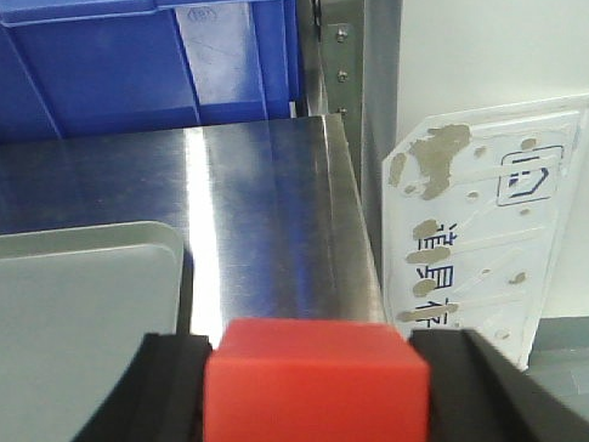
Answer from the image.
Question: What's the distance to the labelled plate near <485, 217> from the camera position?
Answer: 95.8 centimetres

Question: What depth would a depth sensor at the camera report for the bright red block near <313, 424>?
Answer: 8.3 centimetres

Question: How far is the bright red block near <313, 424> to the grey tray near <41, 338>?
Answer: 35.7 centimetres

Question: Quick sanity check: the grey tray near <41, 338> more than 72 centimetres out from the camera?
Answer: no

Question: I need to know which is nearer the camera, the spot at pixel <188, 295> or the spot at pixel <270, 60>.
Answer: the spot at pixel <188, 295>

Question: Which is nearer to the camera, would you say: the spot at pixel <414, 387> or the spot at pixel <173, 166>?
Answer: the spot at pixel <414, 387>

